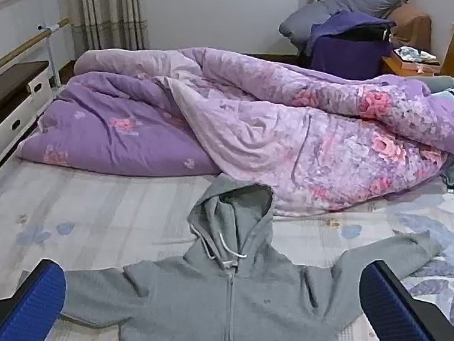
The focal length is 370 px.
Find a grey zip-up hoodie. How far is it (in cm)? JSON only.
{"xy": [228, 338], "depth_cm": 74.2}
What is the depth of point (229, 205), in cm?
106.4
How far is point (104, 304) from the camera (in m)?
0.795
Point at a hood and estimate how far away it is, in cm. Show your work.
Pixel: (231, 212)
Edges: (203, 195), (267, 244)
Apparent span = √((267 - 203)² + (244 - 195)²) = 81 px
Real span ≈ 23.8 cm
Depth = focal length × real span / apparent span = 370 × 23.8 / 81 = 108.7 cm
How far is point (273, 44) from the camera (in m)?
3.330
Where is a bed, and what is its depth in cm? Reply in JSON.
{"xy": [69, 212], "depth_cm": 108.3}
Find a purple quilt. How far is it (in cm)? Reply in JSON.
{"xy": [303, 134], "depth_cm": 118.9}
